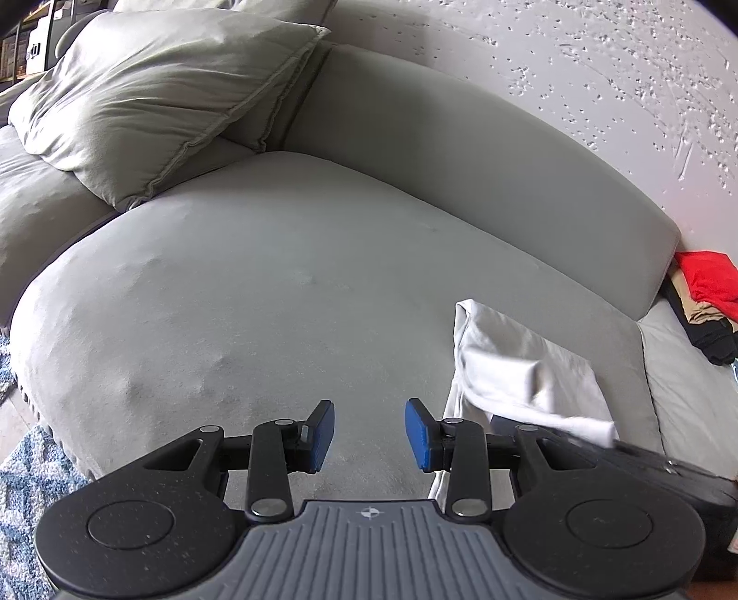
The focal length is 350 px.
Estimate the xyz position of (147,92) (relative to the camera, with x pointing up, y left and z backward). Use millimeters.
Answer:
(332, 329, -320)

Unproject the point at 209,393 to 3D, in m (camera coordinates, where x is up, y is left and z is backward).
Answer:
(-0.044, 0.114, -0.210)

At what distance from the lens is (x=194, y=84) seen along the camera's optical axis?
0.360 meters

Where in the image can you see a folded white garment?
[521,369]

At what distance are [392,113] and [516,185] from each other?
0.270m

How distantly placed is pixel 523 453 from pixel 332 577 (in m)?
0.059

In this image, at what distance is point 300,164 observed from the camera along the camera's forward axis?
0.541 m

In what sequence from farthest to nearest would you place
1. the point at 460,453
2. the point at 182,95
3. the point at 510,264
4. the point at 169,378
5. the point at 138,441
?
the point at 510,264
the point at 182,95
the point at 169,378
the point at 138,441
the point at 460,453

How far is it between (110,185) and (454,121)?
0.579 m

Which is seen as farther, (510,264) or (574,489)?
(510,264)

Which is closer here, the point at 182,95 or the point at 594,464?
the point at 594,464

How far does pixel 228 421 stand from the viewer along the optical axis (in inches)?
7.88

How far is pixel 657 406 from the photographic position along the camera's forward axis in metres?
0.431

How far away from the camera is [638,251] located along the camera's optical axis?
0.560 meters

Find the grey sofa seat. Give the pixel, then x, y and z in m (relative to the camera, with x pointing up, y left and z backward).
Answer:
[277, 296], at (0.028, 0.092, -0.301)

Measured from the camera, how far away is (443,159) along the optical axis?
0.580m

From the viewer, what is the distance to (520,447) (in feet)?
0.279

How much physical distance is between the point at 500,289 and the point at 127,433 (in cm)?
45.5

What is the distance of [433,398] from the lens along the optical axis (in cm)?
27.2
